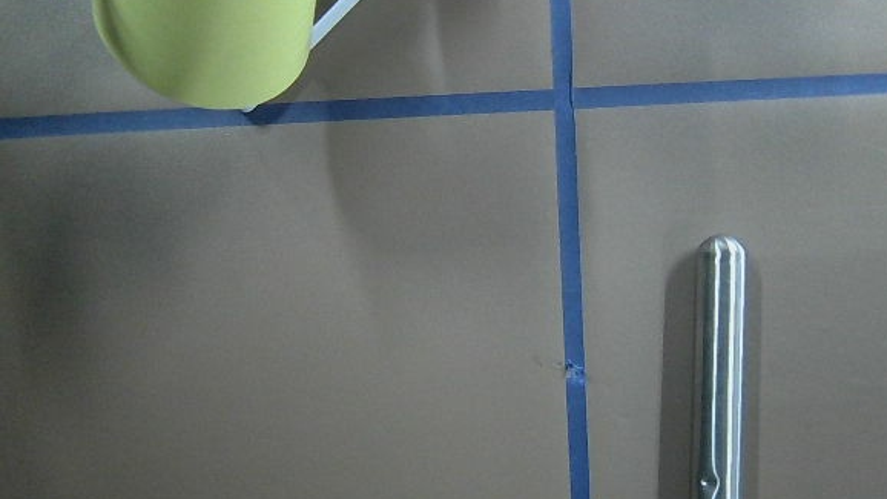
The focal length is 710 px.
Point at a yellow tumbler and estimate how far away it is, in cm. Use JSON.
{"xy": [209, 29], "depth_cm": 22.5}
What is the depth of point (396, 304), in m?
0.354
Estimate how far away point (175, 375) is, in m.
0.355
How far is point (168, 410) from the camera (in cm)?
35.7
